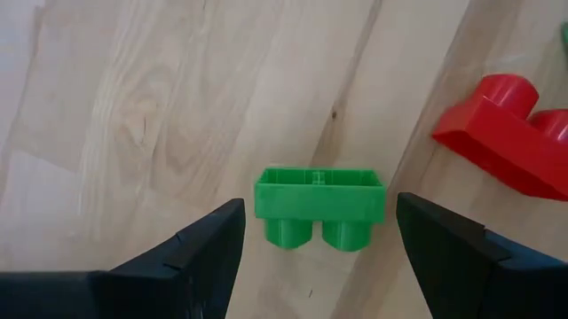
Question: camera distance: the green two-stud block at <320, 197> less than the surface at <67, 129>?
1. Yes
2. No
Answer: 1

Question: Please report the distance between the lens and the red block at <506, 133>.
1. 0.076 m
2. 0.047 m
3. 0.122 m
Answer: 3

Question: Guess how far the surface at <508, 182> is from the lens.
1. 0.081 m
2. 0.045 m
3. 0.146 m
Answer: 3

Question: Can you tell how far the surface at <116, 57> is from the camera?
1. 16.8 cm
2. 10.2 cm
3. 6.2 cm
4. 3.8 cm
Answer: 1

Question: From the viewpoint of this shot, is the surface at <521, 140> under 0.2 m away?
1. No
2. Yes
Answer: 2

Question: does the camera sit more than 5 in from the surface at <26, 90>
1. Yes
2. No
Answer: 1

